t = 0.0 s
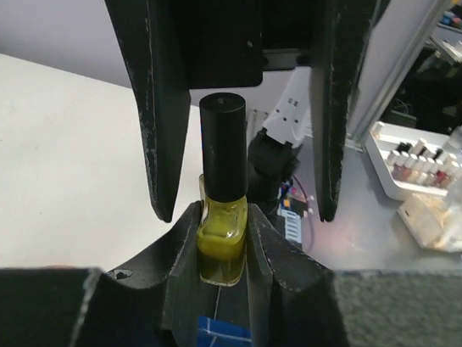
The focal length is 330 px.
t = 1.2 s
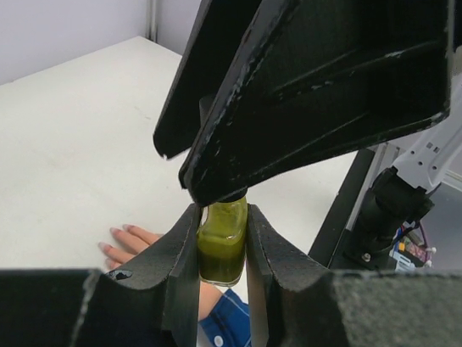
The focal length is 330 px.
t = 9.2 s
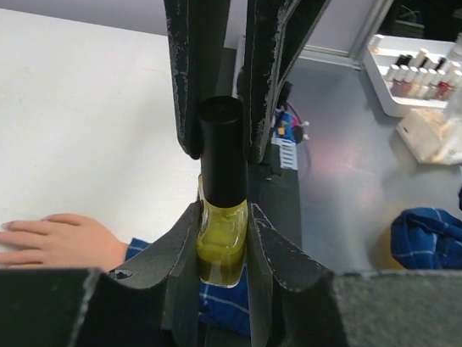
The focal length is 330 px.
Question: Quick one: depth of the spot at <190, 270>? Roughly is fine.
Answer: ~10 cm.

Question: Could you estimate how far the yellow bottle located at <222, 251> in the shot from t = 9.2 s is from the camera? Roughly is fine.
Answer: ~11 cm.

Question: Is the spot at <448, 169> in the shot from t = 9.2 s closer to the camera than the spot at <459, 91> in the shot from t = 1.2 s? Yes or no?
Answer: No.

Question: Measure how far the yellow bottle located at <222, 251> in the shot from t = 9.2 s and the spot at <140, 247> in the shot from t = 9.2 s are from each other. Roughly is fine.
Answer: ~32 cm.

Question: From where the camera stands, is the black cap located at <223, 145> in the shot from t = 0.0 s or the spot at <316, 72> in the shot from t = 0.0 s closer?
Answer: The black cap located at <223, 145> in the shot from t = 0.0 s.

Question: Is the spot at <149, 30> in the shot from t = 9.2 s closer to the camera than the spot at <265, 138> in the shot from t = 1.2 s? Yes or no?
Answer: No.

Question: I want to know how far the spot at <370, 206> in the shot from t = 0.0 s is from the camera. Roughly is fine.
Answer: ~70 cm.

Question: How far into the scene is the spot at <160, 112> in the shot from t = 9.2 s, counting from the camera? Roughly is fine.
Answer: ~62 cm.

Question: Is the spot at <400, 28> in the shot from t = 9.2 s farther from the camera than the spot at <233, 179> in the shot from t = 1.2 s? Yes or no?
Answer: Yes.

